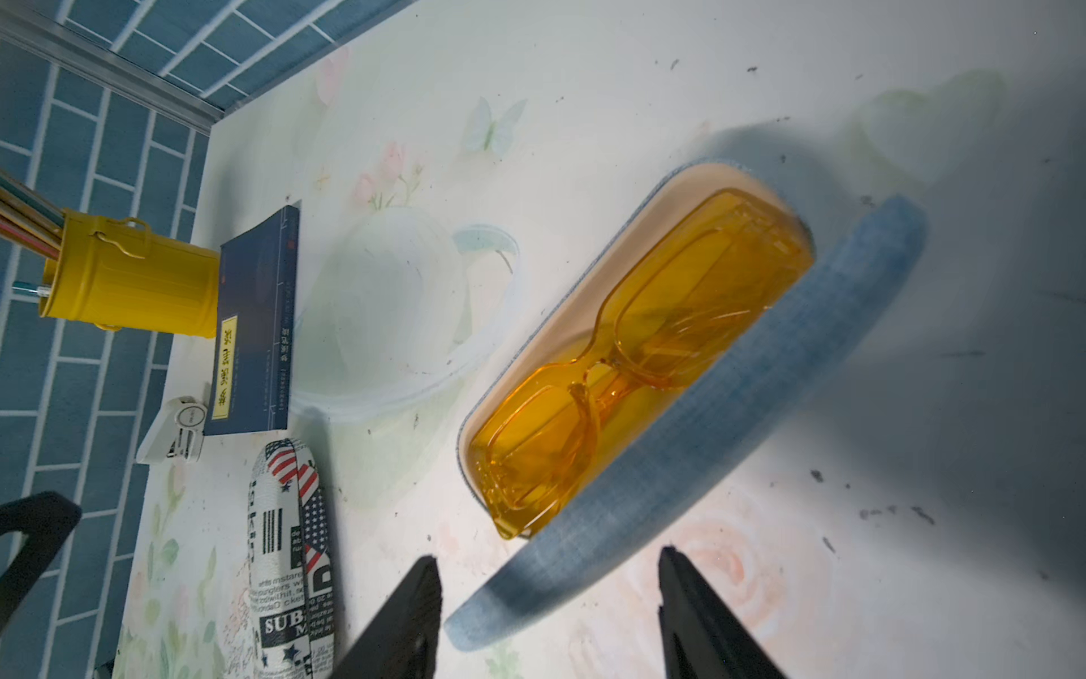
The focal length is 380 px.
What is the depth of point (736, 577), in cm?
13.7
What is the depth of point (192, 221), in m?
0.546
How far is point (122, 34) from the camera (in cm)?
43.7
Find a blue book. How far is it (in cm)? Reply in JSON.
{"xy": [258, 262], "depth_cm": 36.3}
